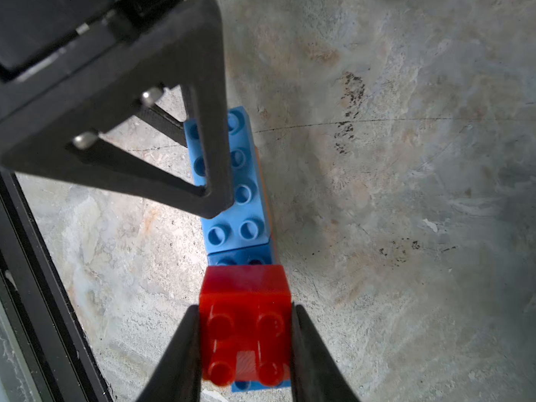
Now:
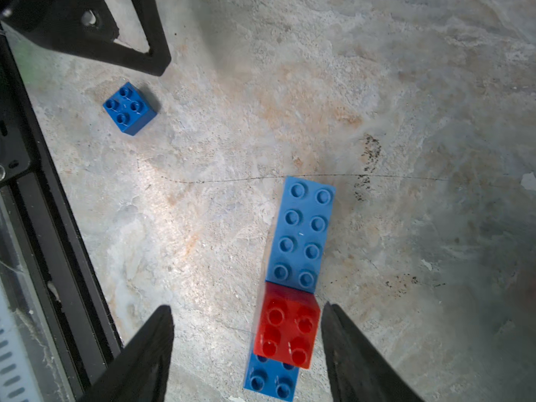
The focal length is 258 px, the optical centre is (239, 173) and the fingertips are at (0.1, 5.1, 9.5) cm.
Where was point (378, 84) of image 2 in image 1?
[357, 8]
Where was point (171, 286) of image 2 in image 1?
[131, 269]
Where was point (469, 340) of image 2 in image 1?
[491, 314]
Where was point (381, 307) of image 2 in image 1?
[375, 280]
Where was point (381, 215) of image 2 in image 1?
[369, 169]
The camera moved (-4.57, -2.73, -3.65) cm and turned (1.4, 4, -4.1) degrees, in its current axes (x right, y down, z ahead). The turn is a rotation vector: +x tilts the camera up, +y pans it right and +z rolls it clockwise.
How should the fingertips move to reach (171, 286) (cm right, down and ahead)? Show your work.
Same point in image 1: (131, 269)
Lens distortion: small
Without the rotation = (131, 269) rotated by (-1.4, -4, 4.1) degrees = (101, 271)
Parallax in x = 101 - 171 = -70 px
Pixels from centre = 101 - 239 = -138 px
Depth = (focal length * move right - pixels from centre * move ahead) / parallax = (258 * (-4.57) - (-138) * (-3.65)) / (-70) = (-1179.06 - 503.7) / (-70) = -1682.76 / (-70) = 24.0 cm
Right of the camera ~ -6.4 cm
Down from the camera ~ 9.9 cm
From the fingertips = (right, down, depth) - fingertips = (-6.4, 9.9, 24.0) - (0.1, 5.1, 9.5) = (-6.5, 4.8, 14.5) cm
Between the fingers? no
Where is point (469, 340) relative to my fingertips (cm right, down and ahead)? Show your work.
Same point in image 1: (491, 314)
Lens distortion: small
Without the rotation = (491, 314) rotated by (-1.4, -4, 4.1) degrees = (451, 330)
Parallax in x = 451 - 469 = -18 px
Pixels from centre = 451 - 239 = 212 px
Depth = (focal length * move right - pixels from centre * move ahead) / parallax = (258 * (-4.57) - 212 * (-3.65)) / (-18) = (-1179.06 - (-773.8)) / (-18) = -405.26 / (-18) = 22.5 cm
Right of the camera ~ 20.1 cm
Down from the camera ~ 13.6 cm
From the fingertips = (right, down, depth) - fingertips = (20.1, 13.6, 22.5) - (0.1, 5.1, 9.5) = (20.0, 8.5, 13.0) cm
Between the fingers? no
